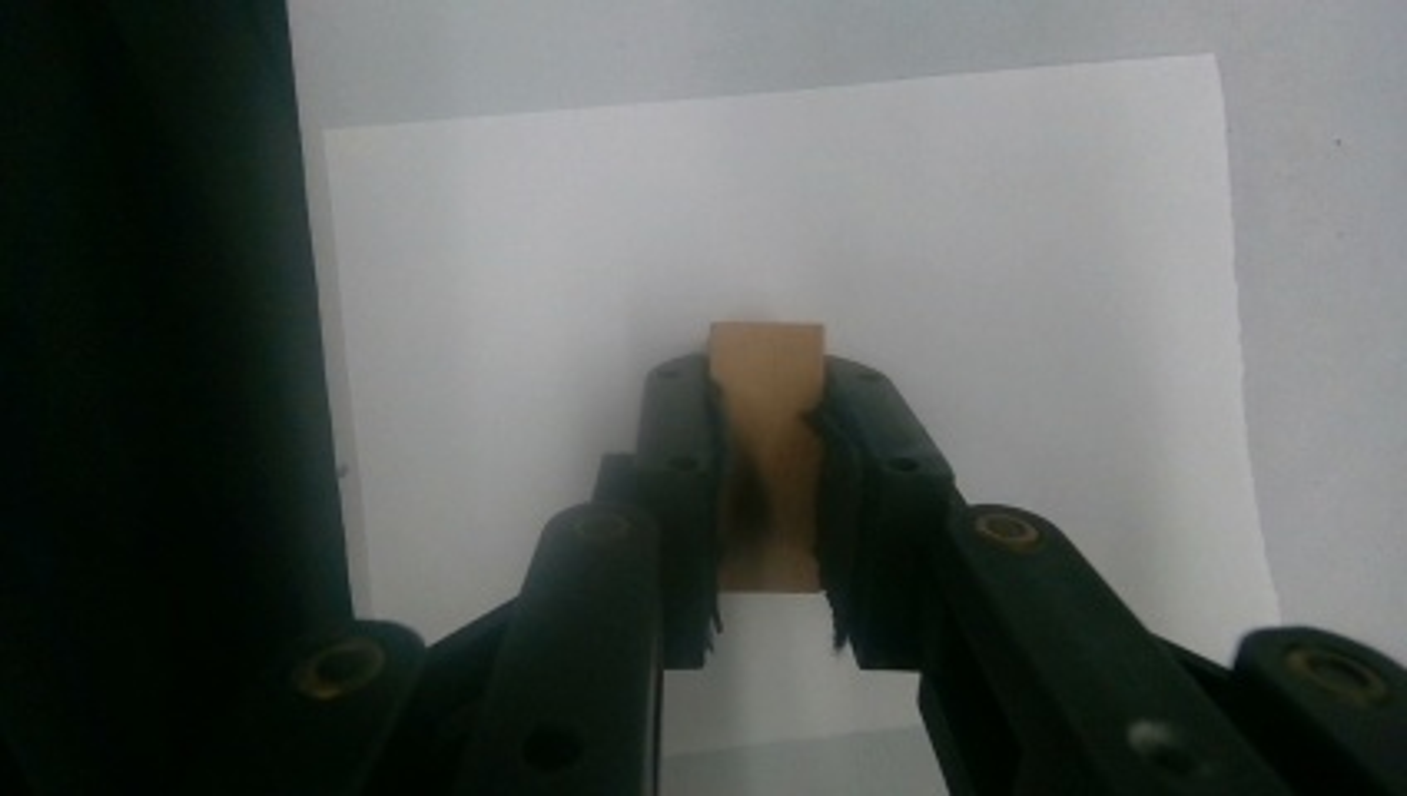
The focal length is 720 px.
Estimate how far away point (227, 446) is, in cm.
11.3
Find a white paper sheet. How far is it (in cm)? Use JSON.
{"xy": [980, 217], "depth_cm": 11.6}
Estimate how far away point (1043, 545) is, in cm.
7.1
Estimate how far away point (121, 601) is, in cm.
11.3
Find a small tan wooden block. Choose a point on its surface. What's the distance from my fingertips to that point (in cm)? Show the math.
Where the fingertips would meet: at (758, 453), depth ~ 11.2 cm
Small tan wooden block: at (764, 356), depth ~ 9.4 cm
Ahead = object depth - fingertip depth = 9.4 - 11.2 = -1.8 cm
Right of the fingertips ~ -0.1 cm
Down from the fingertips ~ -1.4 cm
Straight-line distance = sqrt(ahead**2 + right**2 + down**2) = sqrt((-1.8)**2 + (-0.1)**2 + (-1.4)**2) = 2.3 cm
